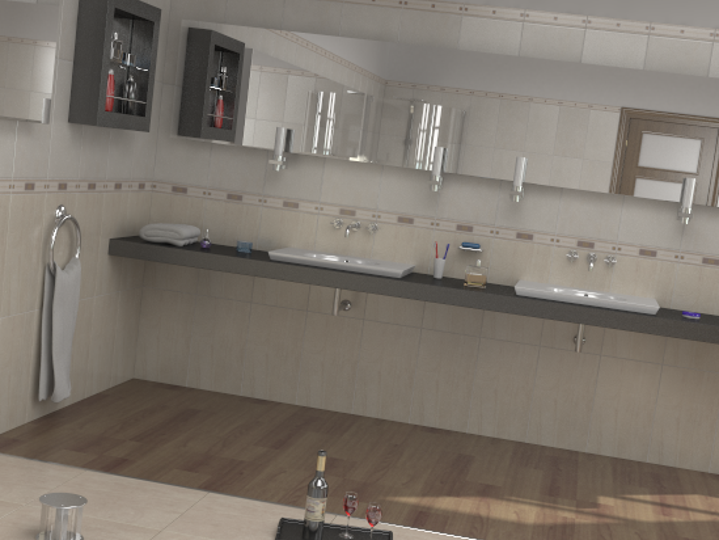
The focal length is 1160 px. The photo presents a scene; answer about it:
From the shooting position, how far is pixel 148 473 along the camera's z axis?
14.9ft

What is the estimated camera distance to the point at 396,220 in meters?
5.91

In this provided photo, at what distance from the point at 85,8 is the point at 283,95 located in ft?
3.92

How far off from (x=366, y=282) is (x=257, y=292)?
85 centimetres

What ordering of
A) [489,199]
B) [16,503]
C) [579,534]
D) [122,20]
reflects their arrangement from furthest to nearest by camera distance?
[489,199] > [122,20] > [579,534] > [16,503]

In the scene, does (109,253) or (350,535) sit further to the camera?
(109,253)

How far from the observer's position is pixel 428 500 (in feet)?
15.3

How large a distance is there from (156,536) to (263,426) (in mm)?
1706

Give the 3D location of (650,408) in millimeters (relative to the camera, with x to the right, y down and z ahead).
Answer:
(1444, 686, 5726)

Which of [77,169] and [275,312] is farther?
[275,312]

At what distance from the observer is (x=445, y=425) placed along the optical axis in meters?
5.94

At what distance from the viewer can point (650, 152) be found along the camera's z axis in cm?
556

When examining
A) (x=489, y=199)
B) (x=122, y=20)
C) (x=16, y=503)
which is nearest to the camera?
(x=16, y=503)

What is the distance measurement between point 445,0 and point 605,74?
87 centimetres

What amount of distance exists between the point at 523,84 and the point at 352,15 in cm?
94

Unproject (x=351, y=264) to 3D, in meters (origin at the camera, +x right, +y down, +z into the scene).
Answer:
(-0.04, -0.03, 5.56)

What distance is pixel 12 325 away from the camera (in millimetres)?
4836

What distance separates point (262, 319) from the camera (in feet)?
20.0

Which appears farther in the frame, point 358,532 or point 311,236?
point 311,236

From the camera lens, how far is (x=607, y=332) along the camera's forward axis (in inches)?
226

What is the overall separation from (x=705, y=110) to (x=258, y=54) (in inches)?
87.0

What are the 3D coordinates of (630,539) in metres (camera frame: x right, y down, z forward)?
(1.05, 1.04, 4.45)

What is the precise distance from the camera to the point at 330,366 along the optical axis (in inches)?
238
